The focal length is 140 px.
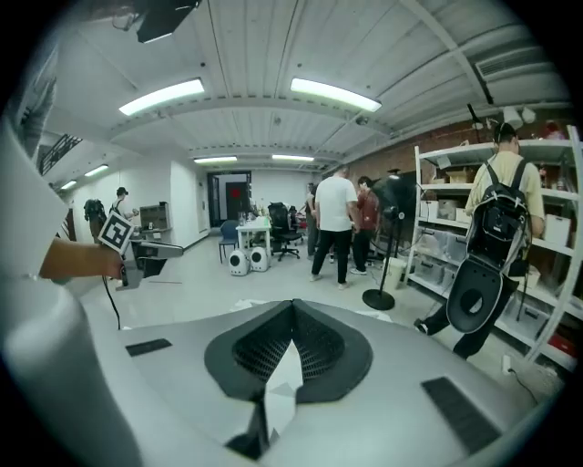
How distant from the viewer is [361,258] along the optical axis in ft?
7.32

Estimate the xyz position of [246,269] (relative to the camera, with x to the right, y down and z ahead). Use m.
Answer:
(-0.748, 0.609, 2.230)

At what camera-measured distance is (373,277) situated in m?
2.06

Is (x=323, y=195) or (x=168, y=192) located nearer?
(x=323, y=195)

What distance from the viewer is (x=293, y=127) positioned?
2.72m

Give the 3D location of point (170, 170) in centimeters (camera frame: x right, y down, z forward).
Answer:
(-310.2, -163.9, 271.6)

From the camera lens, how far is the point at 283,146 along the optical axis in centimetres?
379.7

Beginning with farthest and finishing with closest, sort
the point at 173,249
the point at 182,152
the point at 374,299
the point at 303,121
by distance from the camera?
the point at 182,152 → the point at 303,121 → the point at 374,299 → the point at 173,249

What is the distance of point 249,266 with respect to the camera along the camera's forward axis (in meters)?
2.33

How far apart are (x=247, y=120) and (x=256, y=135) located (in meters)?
0.69

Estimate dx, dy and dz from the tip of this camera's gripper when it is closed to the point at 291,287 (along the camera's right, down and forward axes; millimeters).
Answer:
(11, 725, 1793)

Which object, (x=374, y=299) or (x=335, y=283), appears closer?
(x=374, y=299)

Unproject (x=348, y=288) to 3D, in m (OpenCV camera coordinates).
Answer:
(0.827, 0.793, 1.821)

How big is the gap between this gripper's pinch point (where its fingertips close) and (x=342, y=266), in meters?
1.87

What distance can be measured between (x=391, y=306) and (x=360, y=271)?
0.96 metres

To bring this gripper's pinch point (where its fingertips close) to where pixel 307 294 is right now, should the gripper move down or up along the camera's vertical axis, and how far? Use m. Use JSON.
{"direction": "down", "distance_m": 0.758}

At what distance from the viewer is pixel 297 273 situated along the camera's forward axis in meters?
2.34

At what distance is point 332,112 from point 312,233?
93.63 inches

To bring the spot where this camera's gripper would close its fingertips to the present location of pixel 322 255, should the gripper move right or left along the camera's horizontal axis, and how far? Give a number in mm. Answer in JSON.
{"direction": "right", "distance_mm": 474}

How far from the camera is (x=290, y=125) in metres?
2.65

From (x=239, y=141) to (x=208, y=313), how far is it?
159.44 inches

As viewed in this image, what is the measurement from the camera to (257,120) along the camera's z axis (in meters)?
2.42

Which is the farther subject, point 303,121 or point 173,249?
point 303,121

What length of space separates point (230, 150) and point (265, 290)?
4.04 metres

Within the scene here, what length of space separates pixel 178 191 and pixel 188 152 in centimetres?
131.1

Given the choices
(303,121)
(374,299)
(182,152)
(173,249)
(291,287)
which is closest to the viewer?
(173,249)

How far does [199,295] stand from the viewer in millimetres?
1603
